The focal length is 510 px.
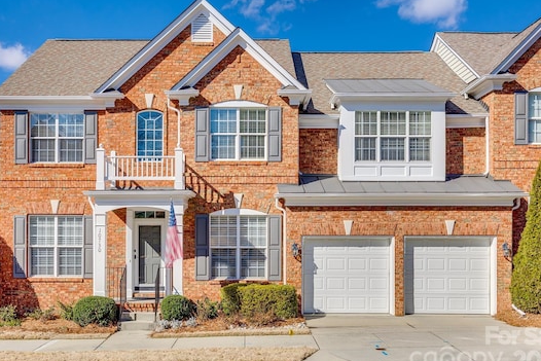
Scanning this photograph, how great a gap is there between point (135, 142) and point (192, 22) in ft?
13.6

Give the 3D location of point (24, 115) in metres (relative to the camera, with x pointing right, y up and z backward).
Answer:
(-7.50, 1.97, -15.29)

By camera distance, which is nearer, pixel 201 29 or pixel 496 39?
pixel 201 29

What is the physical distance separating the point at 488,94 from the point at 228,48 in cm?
813

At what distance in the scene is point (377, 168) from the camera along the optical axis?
15.4 metres

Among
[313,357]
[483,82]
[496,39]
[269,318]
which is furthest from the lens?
[496,39]

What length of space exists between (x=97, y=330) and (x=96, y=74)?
27.0ft

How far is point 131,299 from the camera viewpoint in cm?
1485

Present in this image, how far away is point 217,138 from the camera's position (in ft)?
49.5

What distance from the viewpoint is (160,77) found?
15416mm

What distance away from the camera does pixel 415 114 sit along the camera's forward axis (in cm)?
1549

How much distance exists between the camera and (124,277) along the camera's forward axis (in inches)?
578

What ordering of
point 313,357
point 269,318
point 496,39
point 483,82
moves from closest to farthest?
point 313,357
point 269,318
point 483,82
point 496,39

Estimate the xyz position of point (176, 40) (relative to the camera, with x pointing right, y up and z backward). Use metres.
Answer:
(-2.92, 4.34, -15.58)

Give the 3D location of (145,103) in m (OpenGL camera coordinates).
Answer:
(-3.80, 2.35, -15.31)

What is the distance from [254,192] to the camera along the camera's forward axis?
49.2 feet

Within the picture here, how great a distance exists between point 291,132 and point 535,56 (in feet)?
25.3

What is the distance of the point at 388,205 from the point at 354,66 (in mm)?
6318

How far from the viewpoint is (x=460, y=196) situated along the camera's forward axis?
47.0ft

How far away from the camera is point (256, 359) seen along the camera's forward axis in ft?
32.3

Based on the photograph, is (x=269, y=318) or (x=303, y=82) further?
(x=303, y=82)

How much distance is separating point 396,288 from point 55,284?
1004 cm
